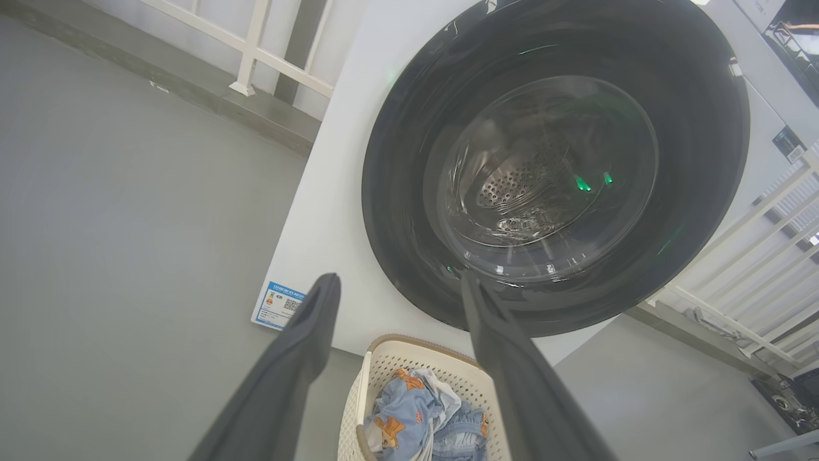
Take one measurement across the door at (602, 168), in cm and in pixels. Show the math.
True span ≈ 46.1 cm
Edges: (363, 168), (743, 168)
Apparent span = 743 − 363 = 380 px
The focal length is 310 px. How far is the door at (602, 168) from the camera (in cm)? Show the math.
Depth = focal length × true span / apparent span = 310 × 46.1 / 380 = 37.6 cm
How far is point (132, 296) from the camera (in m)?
0.509
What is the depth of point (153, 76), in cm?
102.3
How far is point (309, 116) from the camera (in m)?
1.200
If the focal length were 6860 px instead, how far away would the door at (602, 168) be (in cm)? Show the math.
Depth = focal length × true span / apparent span = 6860 × 46.1 / 380 = 832.2 cm
